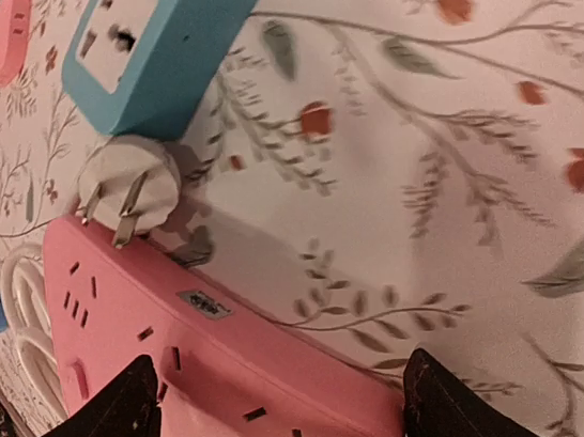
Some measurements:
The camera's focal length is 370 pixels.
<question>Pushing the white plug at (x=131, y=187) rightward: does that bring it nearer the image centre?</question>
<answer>yes</answer>
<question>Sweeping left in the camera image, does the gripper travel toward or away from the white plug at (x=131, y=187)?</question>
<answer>toward</answer>
